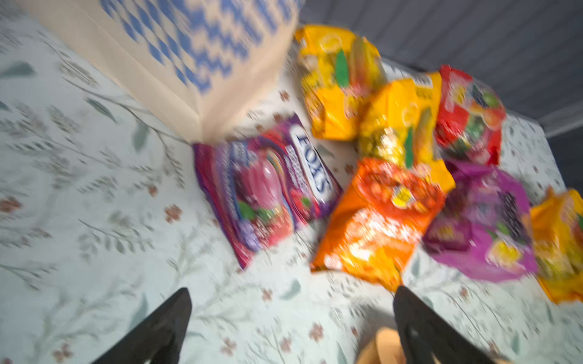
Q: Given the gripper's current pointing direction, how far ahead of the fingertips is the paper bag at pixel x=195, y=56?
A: 9.3 cm
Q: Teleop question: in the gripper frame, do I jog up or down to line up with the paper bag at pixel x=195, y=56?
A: up
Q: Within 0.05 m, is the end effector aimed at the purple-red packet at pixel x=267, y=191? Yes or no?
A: yes
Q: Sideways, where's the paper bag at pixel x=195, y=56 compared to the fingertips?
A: left 6.1 cm
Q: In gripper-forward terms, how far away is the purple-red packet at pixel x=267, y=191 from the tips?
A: 13.1 cm
